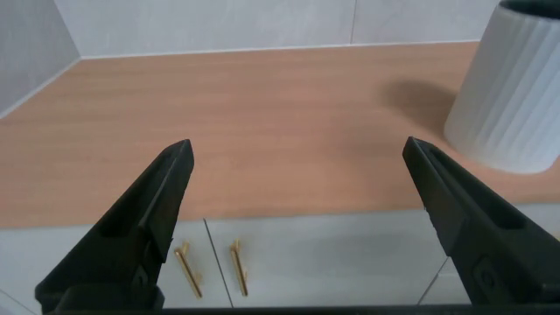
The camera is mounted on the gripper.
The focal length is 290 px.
Input: How distant is the holder at (513, 96) from point (325, 276)?
Output: around 36.6 cm
Input: Determine whether point (388, 155) is located at a distance greater than 20 cm from the camera. True or false?
Output: true
Input: Camera-to-point (469, 41) range?
Output: around 79.7 cm
Input: depth from camera for the holder at (513, 96)
Output: around 32.2 cm
Input: Quick one: point (381, 201) or point (307, 33), which is farther out from the camera?
Output: point (307, 33)
Input: How much distance separates the camera from point (316, 276)?
Output: around 47.1 cm
